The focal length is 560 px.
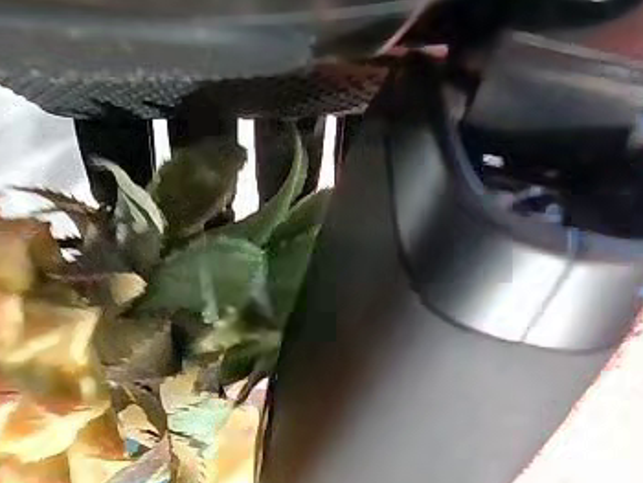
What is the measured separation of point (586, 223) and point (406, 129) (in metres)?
0.019

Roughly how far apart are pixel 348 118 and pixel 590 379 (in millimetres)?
64

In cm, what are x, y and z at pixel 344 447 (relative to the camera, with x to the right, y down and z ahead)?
(0.3, 2.6, 6.8)

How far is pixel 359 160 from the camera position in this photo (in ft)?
0.215

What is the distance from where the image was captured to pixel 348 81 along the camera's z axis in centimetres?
8.6

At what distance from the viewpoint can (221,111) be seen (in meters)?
0.094

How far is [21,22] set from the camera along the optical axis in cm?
5.5

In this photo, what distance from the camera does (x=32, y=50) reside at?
0.060 metres

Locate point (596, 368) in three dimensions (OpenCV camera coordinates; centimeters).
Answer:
(2.9, 1.4, 6.3)

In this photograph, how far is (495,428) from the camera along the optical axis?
0.064 metres

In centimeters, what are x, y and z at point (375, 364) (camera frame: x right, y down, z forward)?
(0.6, 1.4, 6.2)

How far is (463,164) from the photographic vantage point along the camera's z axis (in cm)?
5.4

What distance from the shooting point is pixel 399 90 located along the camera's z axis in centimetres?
6.4

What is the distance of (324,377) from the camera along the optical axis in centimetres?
6.8

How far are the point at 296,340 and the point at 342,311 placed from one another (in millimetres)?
13

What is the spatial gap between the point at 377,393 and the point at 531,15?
4.2 cm

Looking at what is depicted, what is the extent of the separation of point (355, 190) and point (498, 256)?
18mm
